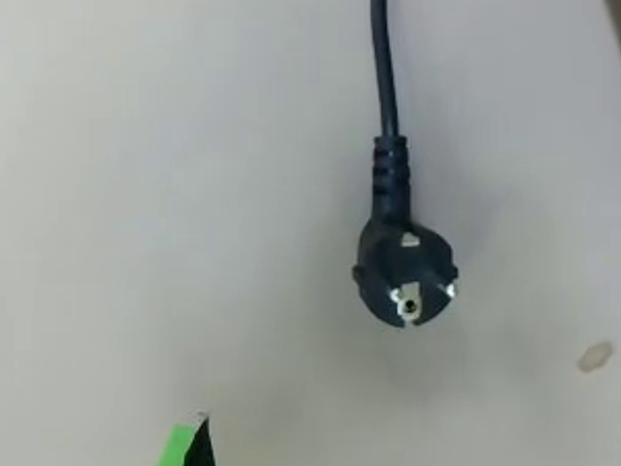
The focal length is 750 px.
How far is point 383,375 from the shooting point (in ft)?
0.95

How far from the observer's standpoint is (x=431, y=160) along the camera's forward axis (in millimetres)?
286

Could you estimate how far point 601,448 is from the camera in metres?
0.29

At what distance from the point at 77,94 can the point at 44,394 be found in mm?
123

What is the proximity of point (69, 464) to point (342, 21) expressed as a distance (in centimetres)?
21.3

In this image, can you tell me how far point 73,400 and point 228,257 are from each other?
89 mm

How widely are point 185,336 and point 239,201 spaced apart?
5.7 centimetres

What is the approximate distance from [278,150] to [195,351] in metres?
0.09

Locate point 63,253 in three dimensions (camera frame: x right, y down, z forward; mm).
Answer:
(-100, 8, 293)

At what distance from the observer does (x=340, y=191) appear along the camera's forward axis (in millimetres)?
288

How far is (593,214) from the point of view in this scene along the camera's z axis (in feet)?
0.93

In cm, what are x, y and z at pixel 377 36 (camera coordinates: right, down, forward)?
(2.5, -7.6, 28.2)

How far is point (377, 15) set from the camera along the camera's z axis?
282 millimetres

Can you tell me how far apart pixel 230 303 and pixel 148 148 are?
0.07m

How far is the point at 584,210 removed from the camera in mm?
284

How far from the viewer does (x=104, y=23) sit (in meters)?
0.29

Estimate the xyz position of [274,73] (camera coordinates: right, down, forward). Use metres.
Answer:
(-0.015, -0.062, 0.287)

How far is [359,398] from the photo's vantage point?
290mm
